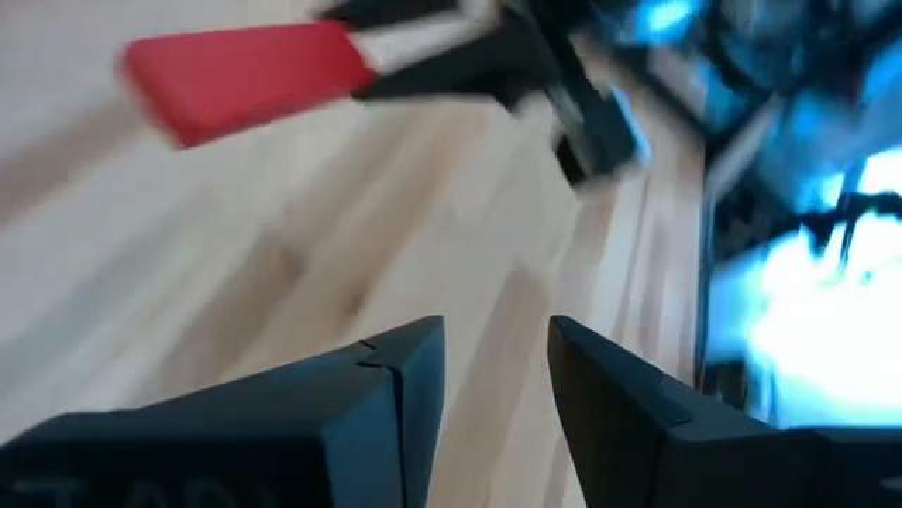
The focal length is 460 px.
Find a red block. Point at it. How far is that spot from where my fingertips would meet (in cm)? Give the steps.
Where the fingertips would meet: at (497, 338), depth ≈ 11.0 cm
Red block: at (223, 79), depth ≈ 13.5 cm
Forward = object depth - fingertip depth = 13.5 - 11.0 = 2.5 cm
Right of the fingertips ≈ -7.9 cm
Down from the fingertips ≈ -7.2 cm
Straight-line distance = √(forward² + right² + down²) = √(2.5² + (-7.9)² + (-7.2)²) = 11.0 cm
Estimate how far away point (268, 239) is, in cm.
29.4
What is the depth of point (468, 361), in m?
0.33
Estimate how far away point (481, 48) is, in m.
0.19
